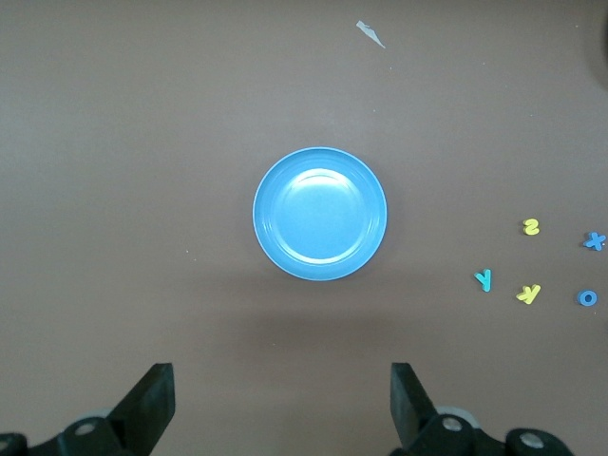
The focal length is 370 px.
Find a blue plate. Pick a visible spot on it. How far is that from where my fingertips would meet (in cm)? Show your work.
Where the fingertips would meet: at (283, 371), depth ≈ 16.4 cm
Blue plate: at (319, 203), depth ≈ 56.0 cm
Ahead = object depth - fingertip depth = 56.0 - 16.4 = 39.6 cm
Right of the fingertips ≈ 3.0 cm
Down from the fingertips ≈ -10.5 cm
Distance = √(ahead² + right² + down²) = √(39.6² + 3.0² + (-10.5)²) = 41.1 cm
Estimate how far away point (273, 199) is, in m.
0.56
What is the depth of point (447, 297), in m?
0.57
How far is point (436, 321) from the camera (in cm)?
57.8
